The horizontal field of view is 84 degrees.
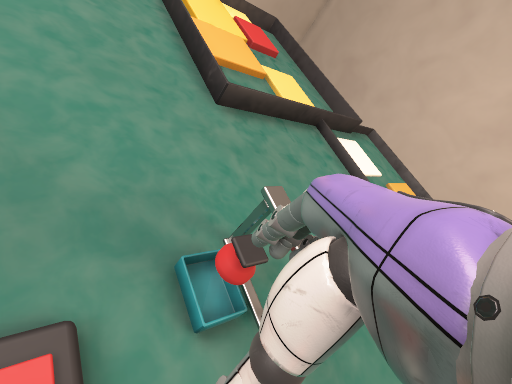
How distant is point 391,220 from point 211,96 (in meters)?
0.573

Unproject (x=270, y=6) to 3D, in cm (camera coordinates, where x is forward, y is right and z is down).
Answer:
(278.0, 14.2, -181.3)

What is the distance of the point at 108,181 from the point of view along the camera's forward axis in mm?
338

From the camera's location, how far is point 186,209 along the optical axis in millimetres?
374

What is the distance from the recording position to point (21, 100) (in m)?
0.343

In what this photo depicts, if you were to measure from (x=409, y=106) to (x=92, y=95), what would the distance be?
257.4cm

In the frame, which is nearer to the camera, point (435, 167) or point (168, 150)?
point (168, 150)

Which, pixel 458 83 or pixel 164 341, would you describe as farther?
pixel 458 83

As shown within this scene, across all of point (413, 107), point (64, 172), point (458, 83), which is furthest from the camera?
point (413, 107)

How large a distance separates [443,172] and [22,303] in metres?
2.598

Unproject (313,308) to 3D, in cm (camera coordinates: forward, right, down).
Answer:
(8.5, 1.7, 3.5)

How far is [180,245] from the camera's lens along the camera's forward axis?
0.336 metres

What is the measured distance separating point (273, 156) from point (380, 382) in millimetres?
400

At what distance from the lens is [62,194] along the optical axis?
299 millimetres

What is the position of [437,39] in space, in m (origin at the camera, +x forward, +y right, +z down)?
(2.234, 1.425, -1.198)

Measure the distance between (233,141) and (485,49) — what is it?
2408mm

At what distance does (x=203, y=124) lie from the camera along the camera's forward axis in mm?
515

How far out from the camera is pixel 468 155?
6.881ft

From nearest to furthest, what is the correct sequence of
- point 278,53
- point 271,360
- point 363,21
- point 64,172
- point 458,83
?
point 271,360 → point 64,172 → point 278,53 → point 458,83 → point 363,21

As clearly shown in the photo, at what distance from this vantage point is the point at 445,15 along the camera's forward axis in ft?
7.187

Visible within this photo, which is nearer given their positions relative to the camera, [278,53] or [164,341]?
[164,341]

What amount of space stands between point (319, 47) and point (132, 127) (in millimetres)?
3156

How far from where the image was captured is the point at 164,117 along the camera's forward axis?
0.468m
